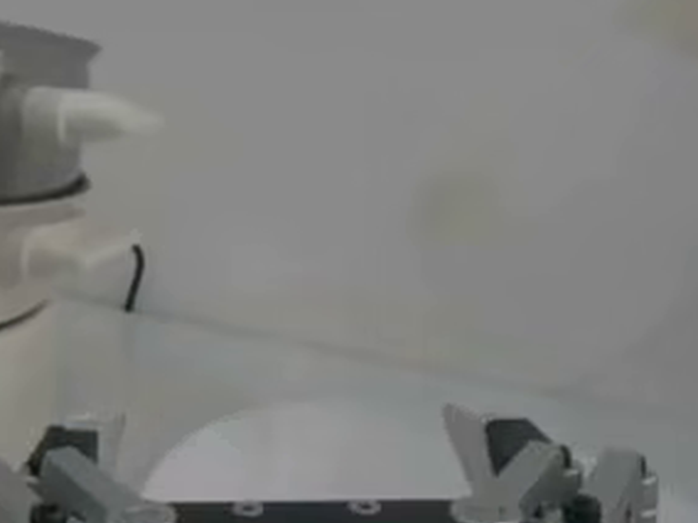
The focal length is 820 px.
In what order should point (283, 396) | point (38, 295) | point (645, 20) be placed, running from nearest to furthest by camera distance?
point (38, 295)
point (283, 396)
point (645, 20)

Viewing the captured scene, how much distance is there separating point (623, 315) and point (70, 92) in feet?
1.579

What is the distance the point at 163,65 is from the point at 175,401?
28.8cm

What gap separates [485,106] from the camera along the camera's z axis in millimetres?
643

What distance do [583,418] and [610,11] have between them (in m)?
0.309

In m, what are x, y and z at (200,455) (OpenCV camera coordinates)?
(-0.077, 0.100, 0.416)

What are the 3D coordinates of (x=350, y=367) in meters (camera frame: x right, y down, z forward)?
(-0.001, 0.082, 0.642)

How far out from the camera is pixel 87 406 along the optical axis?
0.492 m

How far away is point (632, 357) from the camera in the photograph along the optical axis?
2.211ft

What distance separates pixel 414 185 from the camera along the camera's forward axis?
65.4 cm

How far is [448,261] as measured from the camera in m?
0.664

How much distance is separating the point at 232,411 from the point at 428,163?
0.255m

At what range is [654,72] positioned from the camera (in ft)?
2.083

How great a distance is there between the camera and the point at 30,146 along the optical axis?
1.078 feet

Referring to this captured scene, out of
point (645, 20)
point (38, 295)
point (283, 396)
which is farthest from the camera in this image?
point (645, 20)

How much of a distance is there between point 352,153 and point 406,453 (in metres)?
0.253

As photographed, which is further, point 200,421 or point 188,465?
point 200,421

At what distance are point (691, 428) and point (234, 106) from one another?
44.1 centimetres

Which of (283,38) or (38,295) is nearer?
(38,295)

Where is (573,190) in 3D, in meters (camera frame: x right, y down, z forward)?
(0.171, -0.056, 0.653)

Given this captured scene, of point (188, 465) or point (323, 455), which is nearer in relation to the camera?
point (188, 465)

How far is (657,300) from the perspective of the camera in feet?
2.182

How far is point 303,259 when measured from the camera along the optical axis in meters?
0.666
